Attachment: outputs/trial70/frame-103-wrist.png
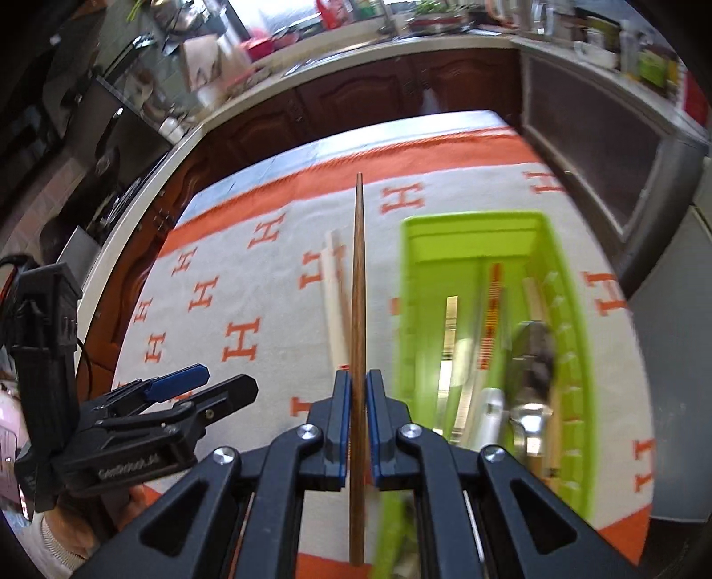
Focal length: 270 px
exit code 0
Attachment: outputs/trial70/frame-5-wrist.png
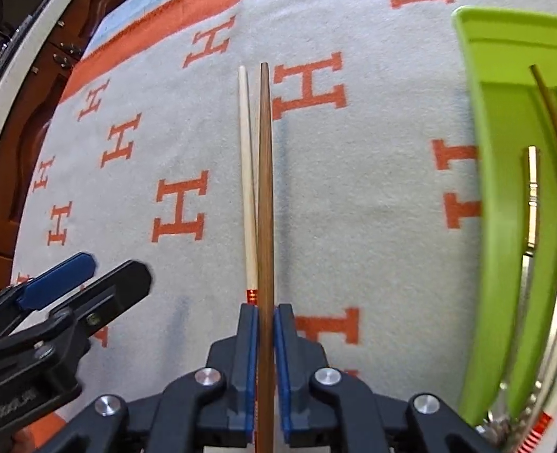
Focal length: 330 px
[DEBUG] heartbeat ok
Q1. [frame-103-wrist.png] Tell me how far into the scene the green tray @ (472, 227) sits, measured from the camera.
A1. Roughly 19 cm

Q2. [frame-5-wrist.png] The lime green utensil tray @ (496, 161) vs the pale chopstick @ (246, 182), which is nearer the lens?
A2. The lime green utensil tray

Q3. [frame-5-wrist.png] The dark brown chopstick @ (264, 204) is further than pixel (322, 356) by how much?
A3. Roughly 5 cm

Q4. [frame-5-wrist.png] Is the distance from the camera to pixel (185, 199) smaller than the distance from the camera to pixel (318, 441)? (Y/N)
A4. N

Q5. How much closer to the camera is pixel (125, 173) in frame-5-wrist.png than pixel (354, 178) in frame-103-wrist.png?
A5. 9 cm

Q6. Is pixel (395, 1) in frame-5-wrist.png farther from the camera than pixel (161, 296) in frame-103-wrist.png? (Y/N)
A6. N

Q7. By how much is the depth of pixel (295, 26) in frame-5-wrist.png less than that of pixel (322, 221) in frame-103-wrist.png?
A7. 10 cm

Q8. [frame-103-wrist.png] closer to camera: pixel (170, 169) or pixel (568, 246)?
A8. Pixel (568, 246)

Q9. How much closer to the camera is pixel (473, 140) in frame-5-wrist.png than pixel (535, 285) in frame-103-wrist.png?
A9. 5 cm

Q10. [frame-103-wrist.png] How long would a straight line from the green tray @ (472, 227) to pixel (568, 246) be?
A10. Roughly 10 cm

